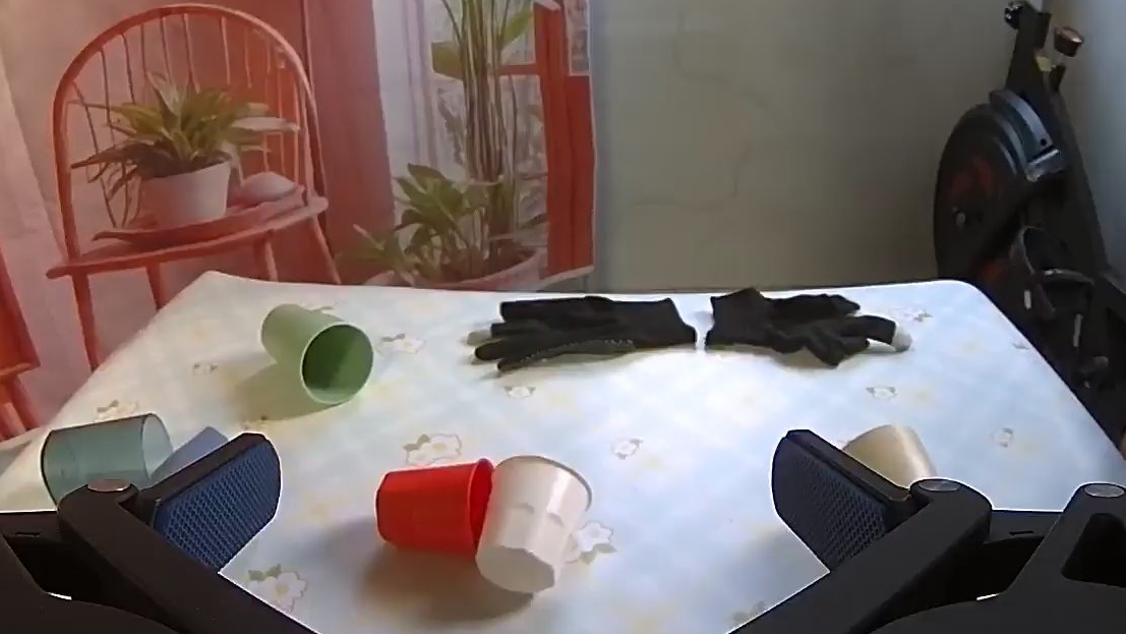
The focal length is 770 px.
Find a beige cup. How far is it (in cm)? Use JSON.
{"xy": [891, 450], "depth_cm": 42.1}
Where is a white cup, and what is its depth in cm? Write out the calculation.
Position in the image: (540, 501)
Edge pixels: (486, 515), (571, 534)
Apparent size = √((571 - 486)² + (534 - 515)²) = 87 px
Real size ≈ 5.1 cm
Depth = focal length · real size / apparent size = 770 · 5.1 / 87 = 45.1 cm
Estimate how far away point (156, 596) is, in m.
0.064
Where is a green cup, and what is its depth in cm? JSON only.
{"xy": [319, 349], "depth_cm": 64.1}
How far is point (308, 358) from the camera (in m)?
0.642
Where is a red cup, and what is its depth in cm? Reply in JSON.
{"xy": [421, 506], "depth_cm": 44.5}
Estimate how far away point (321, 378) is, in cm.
63.4
